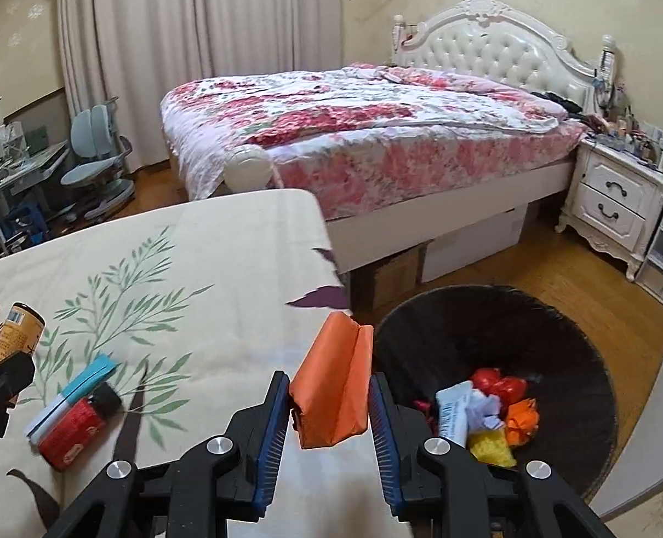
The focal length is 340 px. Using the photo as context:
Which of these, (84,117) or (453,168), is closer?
(453,168)

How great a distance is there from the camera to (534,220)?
1641 millimetres

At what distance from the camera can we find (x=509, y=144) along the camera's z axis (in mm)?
1018

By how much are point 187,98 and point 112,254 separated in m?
1.608

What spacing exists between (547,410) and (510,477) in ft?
1.080

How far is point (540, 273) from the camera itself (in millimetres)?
1296

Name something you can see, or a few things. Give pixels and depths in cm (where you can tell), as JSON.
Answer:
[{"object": "bed", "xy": [359, 131], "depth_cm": 76.4}, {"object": "bottle", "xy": [20, 329]}, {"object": "folded orange paper", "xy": [332, 385], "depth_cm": 11.2}, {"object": "red can", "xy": [78, 431], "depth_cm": 14.7}, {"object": "white-and-teal box", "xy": [75, 393], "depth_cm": 17.8}, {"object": "round black bin", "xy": [530, 343], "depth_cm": 35.9}]

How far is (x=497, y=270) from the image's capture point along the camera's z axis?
132.4 cm

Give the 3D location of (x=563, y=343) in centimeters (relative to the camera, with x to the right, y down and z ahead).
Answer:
(27.1, 8.0, 32.0)

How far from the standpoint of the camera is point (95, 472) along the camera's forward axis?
0.141 meters

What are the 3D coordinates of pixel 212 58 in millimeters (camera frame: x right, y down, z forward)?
(-999, -1824, 2352)

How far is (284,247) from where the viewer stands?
0.329 meters

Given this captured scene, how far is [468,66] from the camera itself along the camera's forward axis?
1992 millimetres

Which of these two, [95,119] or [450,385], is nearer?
[450,385]

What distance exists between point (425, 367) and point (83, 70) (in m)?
3.061

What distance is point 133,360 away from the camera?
21.4 centimetres

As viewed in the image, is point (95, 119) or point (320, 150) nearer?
point (320, 150)

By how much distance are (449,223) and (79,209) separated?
8.237 feet
